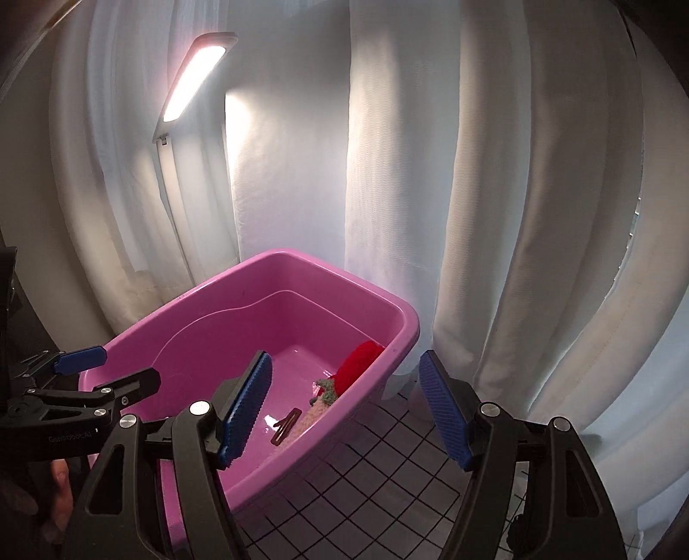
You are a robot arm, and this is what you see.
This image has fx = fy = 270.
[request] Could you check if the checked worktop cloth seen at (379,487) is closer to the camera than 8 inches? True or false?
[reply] False.
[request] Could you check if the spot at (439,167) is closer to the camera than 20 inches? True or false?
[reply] True.
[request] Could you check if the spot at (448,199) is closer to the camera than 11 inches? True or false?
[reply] True.
